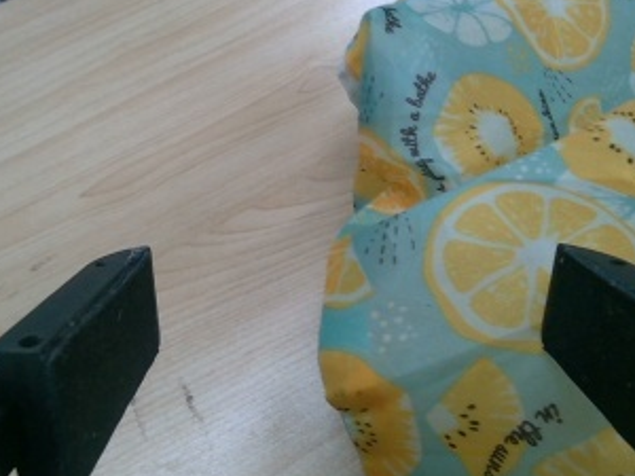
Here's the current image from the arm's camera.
**Question:** How far into the scene is the spot at pixel (250, 134), counting from the camera (inches)?
**Answer:** roughly 9.3 in

**Question:** Please report the distance between the lens and the spot at pixel (574, 273). Answer in inches.
**Answer:** roughly 3.5 in

**Question:** Does the camera see the spot at pixel (610, 348) at a greater distance than the spot at pixel (24, 125)? Answer yes or no.
**Answer:** no

**Question:** In the actual world, the spot at pixel (24, 125) is how far from the spot at pixel (574, 273) (inches)?
**Answer:** roughly 10.8 in

**Question:** Is the spot at pixel (276, 77) nearer to the camera than the spot at pixel (545, 438), or the other way round?
**Answer:** the spot at pixel (545, 438)

**Question:** Work out how far the spot at pixel (140, 39) is from the camera's viewpoint. Answer in inches.
**Answer:** roughly 10.8 in

**Question:** Please give distance of the spot at pixel (610, 348) from the spot at pixel (250, 134). Answer in inches.
**Answer:** roughly 7.5 in

**Question:** Compute the norm of the vector from the spot at pixel (140, 39) to the spot at pixel (276, 77). Answer in inches.
**Answer:** roughly 3.7 in

